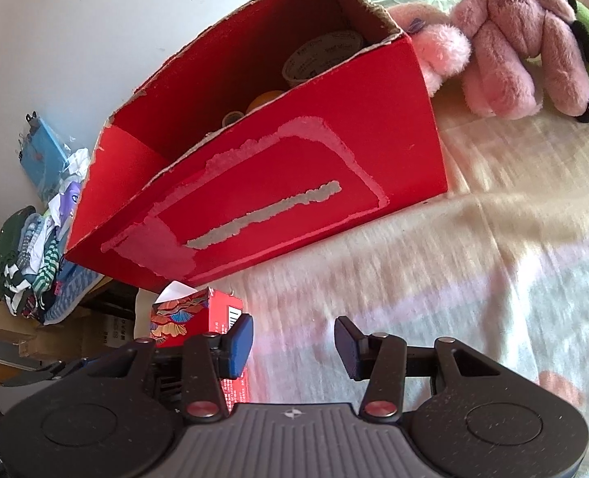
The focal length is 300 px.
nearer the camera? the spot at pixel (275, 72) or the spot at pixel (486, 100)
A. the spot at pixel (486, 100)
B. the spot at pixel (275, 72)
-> A
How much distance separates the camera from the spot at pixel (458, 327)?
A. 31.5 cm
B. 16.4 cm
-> B
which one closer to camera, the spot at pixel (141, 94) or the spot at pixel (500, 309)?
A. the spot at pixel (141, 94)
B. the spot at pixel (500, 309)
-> B
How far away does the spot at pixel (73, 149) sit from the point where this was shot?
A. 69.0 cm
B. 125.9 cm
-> A
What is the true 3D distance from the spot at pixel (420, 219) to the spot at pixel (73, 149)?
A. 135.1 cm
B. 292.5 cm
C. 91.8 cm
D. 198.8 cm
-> C
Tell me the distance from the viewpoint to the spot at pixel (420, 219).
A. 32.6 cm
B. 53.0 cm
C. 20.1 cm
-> C
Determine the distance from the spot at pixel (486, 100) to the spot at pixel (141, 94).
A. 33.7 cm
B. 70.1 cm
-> A
